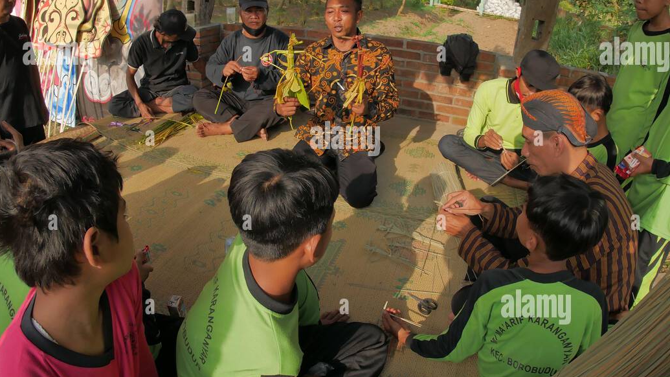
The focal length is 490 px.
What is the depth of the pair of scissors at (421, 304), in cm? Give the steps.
Edges: (407, 294), (437, 301)
Physical size across the line of sight ~ 16.3 cm
Size in pixels = sqrt((437 - 407)**2 + (301 - 294)**2) = 31 px
Distance from the camera = focal length * physical size / size in pixels = 490 * 16.3 / 31 = 257.6 cm
